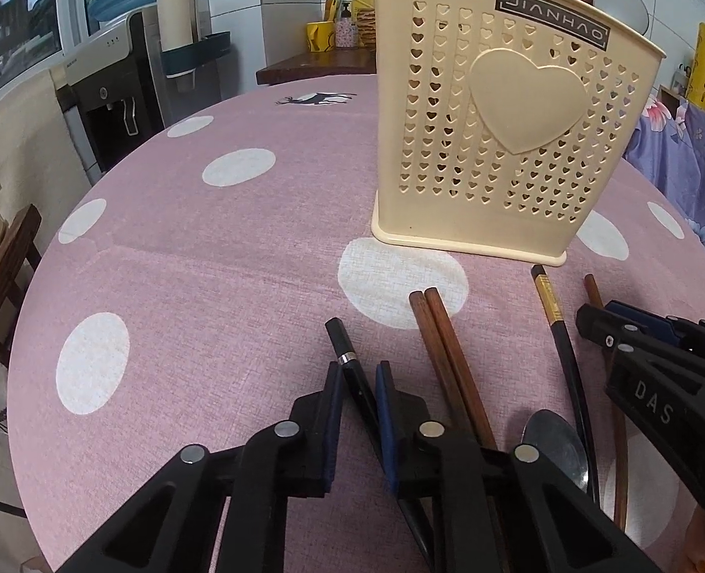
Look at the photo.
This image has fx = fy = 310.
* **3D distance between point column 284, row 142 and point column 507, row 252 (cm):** 22.9
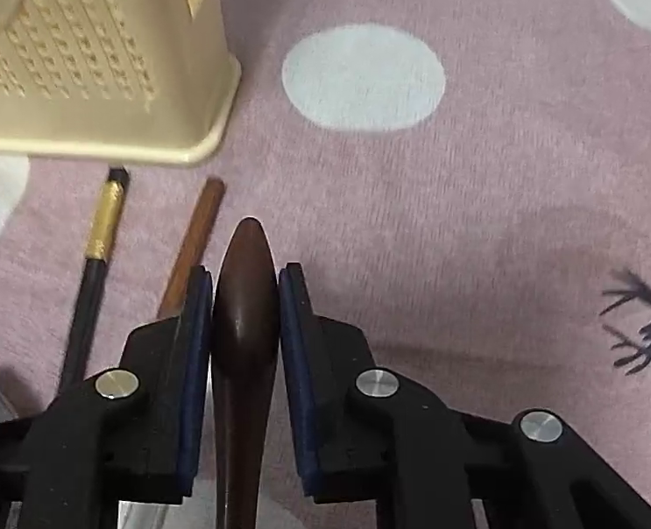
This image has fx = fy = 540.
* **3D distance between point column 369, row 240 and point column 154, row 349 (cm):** 10.3
